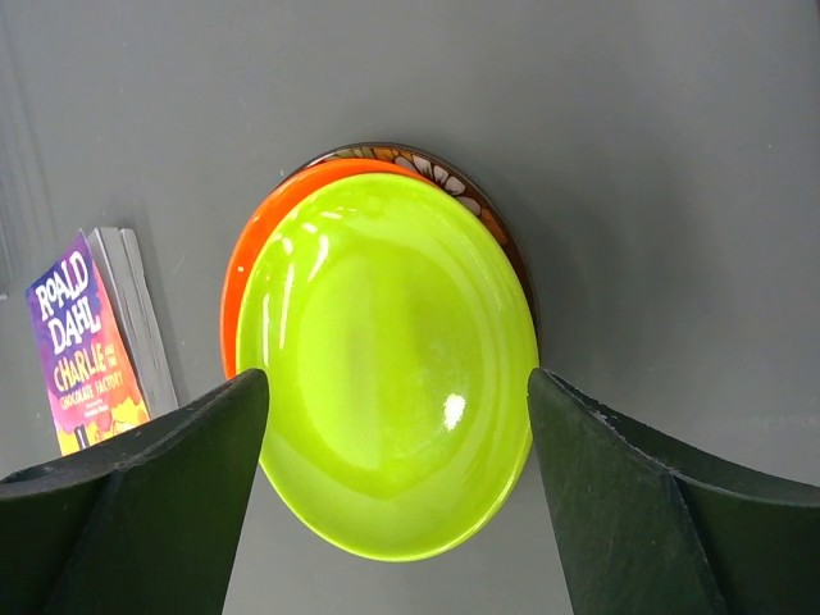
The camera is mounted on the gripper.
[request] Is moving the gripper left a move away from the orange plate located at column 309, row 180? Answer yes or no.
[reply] No.
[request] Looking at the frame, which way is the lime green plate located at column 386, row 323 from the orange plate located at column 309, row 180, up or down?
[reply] Down.
